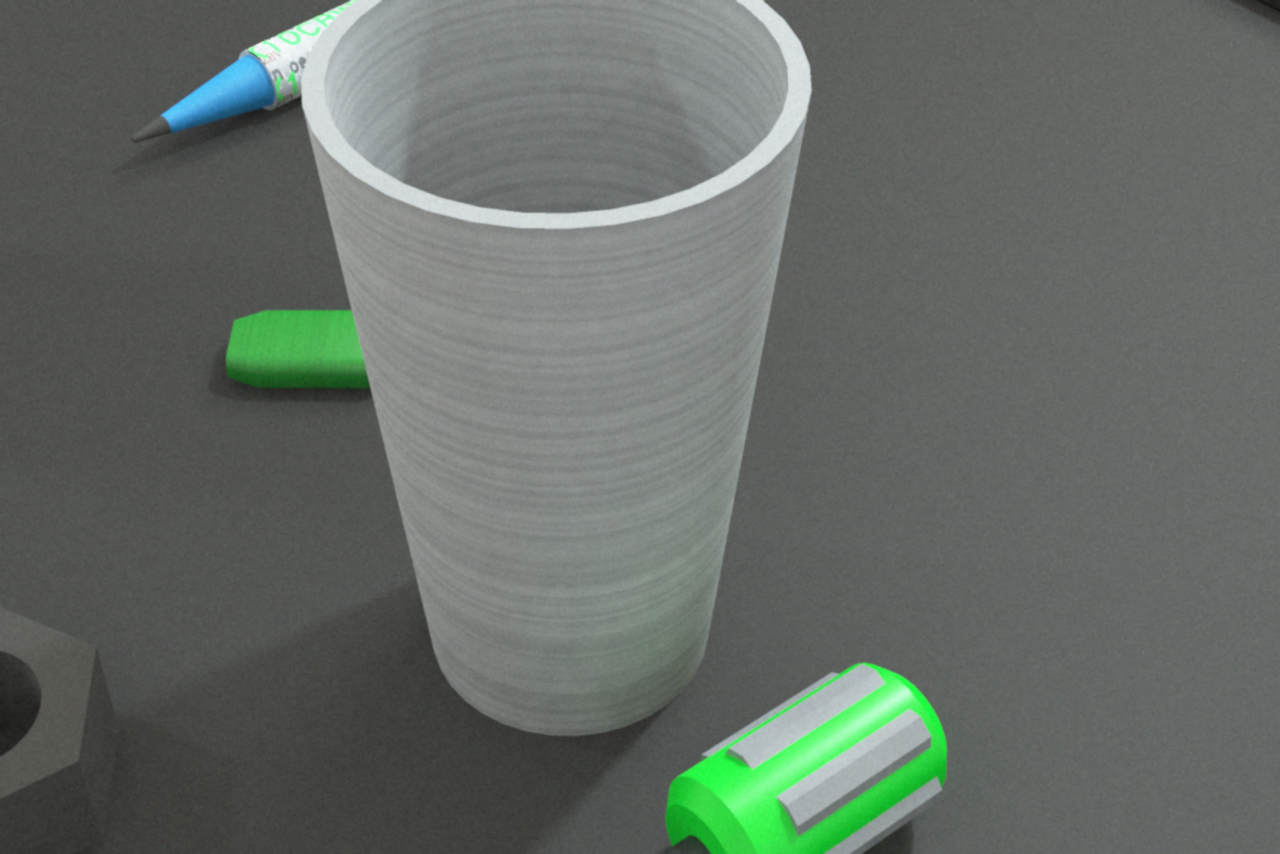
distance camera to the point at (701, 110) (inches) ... 12
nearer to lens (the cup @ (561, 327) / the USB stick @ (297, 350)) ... cup
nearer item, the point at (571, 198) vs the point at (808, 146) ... point at (571, 198)
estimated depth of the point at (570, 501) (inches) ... 11
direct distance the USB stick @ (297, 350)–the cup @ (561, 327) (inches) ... 6
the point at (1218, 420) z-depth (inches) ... 15
